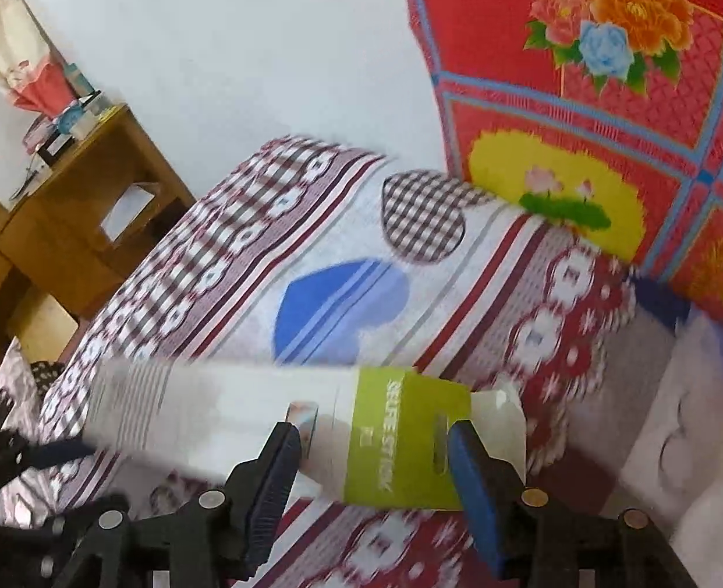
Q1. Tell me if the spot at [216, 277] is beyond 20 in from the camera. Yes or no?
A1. no

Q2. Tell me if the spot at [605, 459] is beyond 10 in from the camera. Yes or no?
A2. no

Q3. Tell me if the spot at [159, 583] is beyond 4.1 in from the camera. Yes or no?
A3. yes

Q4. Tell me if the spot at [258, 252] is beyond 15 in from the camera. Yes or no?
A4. no

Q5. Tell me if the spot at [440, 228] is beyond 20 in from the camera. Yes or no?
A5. no

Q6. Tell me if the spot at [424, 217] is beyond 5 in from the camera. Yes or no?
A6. yes

